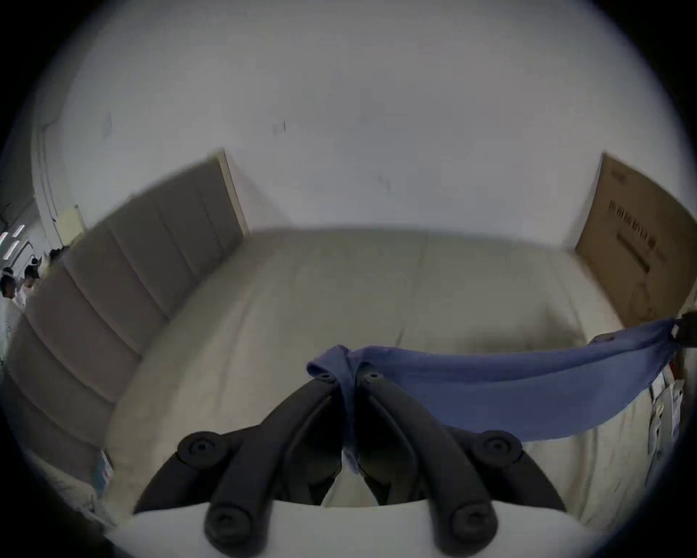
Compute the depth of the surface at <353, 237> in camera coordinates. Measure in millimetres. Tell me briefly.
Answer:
Around 609 mm.
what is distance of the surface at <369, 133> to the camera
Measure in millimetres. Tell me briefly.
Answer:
519 mm, roughly.
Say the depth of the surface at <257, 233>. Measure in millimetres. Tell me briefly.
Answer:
The depth is 707 mm.
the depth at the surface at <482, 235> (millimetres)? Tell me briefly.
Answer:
It's roughly 585 mm from the lens.
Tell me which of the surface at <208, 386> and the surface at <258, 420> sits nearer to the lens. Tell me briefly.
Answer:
The closer one is the surface at <258, 420>.
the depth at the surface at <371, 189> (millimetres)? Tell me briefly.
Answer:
645 mm, roughly.
